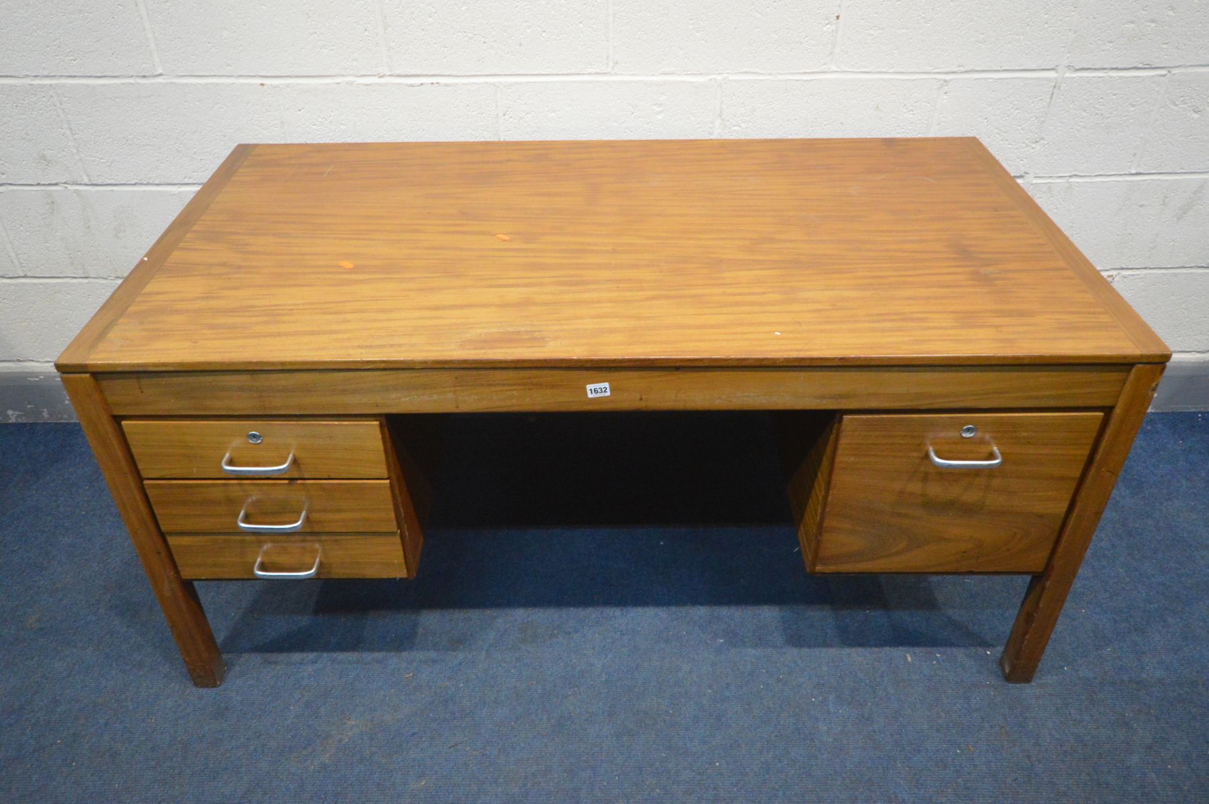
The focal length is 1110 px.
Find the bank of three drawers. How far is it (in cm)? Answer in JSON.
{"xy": [277, 497], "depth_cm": 165.4}
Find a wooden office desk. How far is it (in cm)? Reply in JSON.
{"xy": [615, 317], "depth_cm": 154.6}
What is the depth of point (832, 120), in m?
2.090
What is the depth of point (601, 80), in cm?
204.5
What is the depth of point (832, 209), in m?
1.804
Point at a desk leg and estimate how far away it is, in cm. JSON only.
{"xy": [1076, 528], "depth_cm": 166.4}
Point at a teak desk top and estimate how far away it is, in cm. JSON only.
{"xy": [608, 258], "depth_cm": 167.5}
